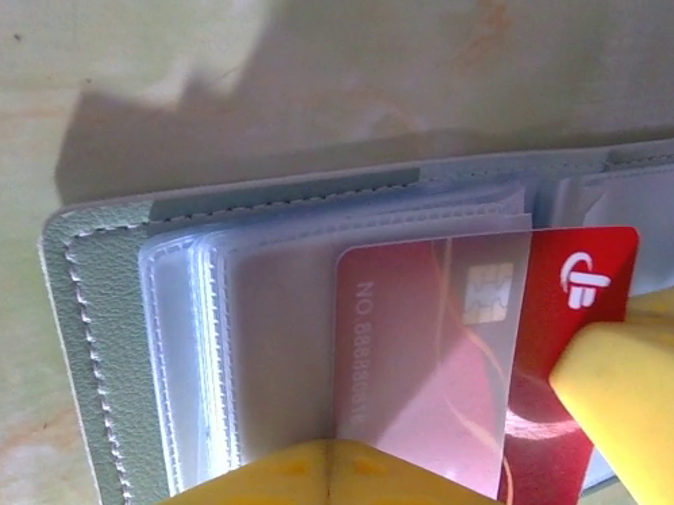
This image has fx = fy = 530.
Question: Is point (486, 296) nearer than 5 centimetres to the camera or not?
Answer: No

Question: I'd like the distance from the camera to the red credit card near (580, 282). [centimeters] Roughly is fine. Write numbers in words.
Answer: Nine centimetres

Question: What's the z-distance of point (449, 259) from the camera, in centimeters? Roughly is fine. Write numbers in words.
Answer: Eight centimetres

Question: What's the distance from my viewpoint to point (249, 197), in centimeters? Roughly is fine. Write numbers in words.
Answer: Eight centimetres

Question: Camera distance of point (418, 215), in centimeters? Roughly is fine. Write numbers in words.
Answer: Eight centimetres

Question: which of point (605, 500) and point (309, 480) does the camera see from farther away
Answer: Point (605, 500)

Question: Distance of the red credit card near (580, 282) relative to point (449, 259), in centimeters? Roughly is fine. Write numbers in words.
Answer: Three centimetres

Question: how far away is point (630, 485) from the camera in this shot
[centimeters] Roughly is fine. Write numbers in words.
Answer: Nine centimetres

